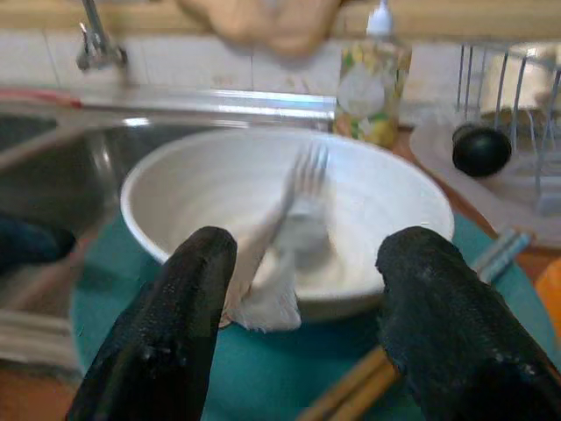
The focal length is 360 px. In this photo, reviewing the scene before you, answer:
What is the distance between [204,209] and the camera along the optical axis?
230mm

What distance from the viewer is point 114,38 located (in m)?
0.59

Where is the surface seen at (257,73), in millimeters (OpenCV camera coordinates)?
(-37, -213, 566)

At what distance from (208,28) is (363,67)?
283 mm

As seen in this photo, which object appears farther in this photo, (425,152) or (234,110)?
(234,110)

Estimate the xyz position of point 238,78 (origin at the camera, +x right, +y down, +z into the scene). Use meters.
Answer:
(-0.068, -0.208, 0.576)

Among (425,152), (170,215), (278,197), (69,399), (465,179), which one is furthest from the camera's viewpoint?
(425,152)

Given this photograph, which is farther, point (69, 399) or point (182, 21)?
point (182, 21)

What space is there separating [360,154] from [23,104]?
0.64 m

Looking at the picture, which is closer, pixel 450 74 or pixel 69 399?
pixel 69 399

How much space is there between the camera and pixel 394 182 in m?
0.21

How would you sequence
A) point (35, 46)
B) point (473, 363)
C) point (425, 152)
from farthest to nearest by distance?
point (35, 46) → point (425, 152) → point (473, 363)

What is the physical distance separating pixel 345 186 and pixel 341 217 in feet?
0.07

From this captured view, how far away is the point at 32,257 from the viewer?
0.484ft

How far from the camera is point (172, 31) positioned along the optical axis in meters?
0.57

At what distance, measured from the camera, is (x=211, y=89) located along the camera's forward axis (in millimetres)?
592

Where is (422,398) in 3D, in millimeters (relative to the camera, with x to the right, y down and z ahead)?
(29, 40, 73)

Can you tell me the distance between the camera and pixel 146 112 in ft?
1.91

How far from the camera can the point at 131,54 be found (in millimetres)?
598

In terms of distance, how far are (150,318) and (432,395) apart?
0.184ft

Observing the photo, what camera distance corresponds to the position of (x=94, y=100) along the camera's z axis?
1.993 ft

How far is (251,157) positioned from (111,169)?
1.269 ft

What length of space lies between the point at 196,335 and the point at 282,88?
546 mm
